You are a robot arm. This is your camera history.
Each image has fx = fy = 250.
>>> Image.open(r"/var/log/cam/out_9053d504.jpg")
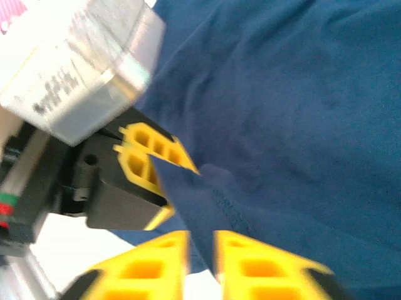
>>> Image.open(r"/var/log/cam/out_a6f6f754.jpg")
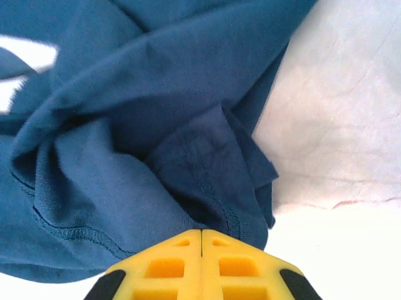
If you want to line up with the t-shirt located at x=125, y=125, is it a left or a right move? left
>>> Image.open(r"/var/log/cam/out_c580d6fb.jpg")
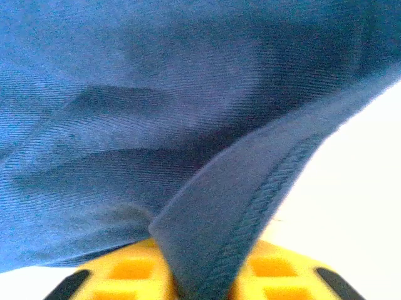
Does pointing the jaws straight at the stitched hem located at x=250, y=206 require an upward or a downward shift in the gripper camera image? up
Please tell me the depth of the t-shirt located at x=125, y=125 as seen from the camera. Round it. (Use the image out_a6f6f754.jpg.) 6 in
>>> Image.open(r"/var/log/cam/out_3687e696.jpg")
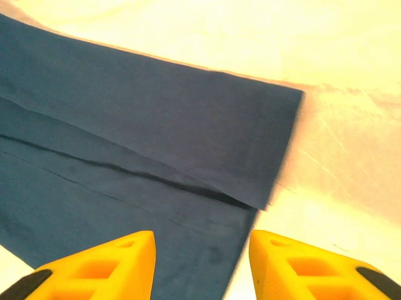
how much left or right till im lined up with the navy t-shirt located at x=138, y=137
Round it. 2 in to the left
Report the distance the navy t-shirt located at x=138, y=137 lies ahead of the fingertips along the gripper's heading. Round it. 5 in
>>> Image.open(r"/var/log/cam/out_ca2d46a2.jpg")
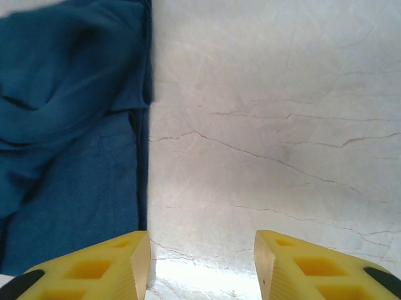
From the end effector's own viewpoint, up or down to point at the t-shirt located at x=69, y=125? up
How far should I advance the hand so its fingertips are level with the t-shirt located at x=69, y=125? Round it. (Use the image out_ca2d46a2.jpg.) 4 in
